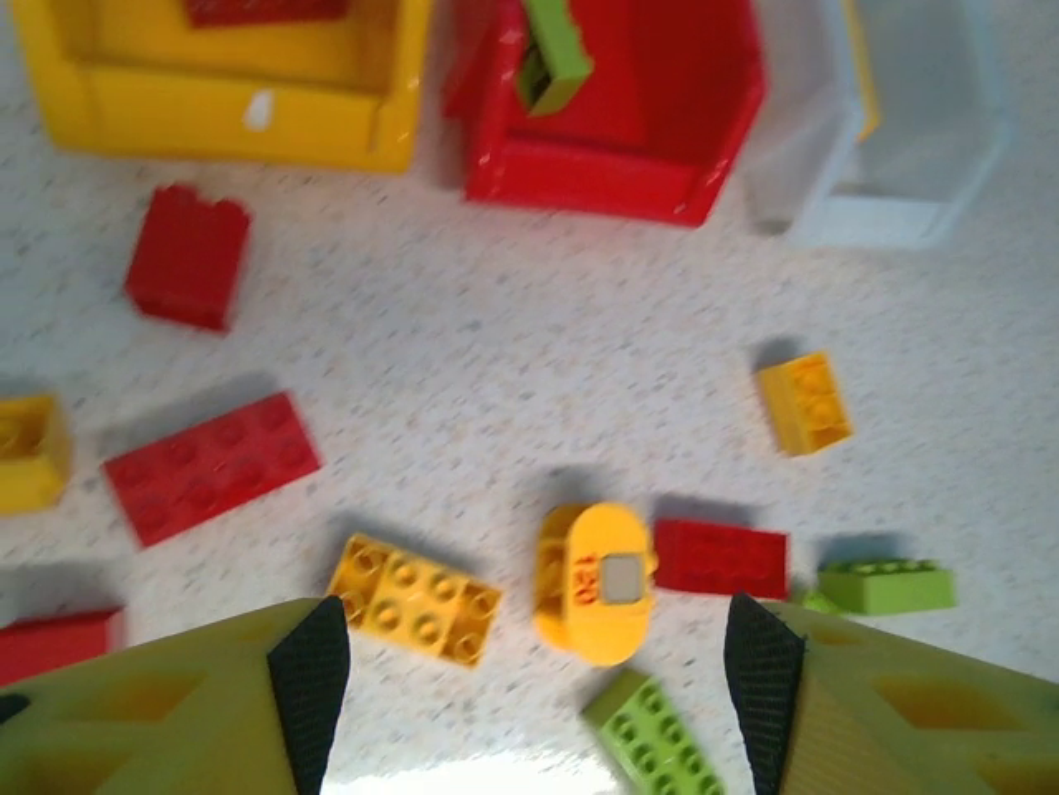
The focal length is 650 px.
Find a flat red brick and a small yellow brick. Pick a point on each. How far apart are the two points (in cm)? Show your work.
Flat red brick: at (722, 558), depth ≈ 29.2 cm
Small yellow brick: at (805, 403), depth ≈ 32.8 cm
Difference in the image plane ≈ 8.8 cm
Depth difference = 32.8 - 29.2 = 3.6 cm
Straight-line distance = sqrt(difference in the image plane^2 + depth difference^2) = sqrt(8.8^2 + 3.6^2) = 9.5 cm
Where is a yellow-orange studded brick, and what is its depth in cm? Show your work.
Position in the image: (414, 600)
Opposite edges: (335, 573), (488, 631)
Span in the image = sqrt((488 - 335)^2 + (631 - 573)^2) = 164 px
Actual span ≈ 6.2 cm
Distance = focal length * actual span / span in the image = 650 * 6.2 / 164 = 24.6 cm
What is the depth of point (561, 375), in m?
0.30
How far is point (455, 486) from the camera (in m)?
0.27
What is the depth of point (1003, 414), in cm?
42.2
